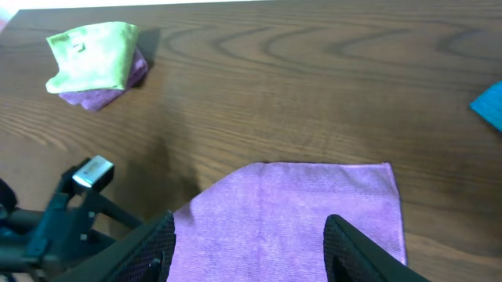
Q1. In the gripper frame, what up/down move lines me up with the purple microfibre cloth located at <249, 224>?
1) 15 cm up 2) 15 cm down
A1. 2) 15 cm down

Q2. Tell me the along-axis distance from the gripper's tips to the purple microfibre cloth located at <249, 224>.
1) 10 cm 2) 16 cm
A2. 2) 16 cm

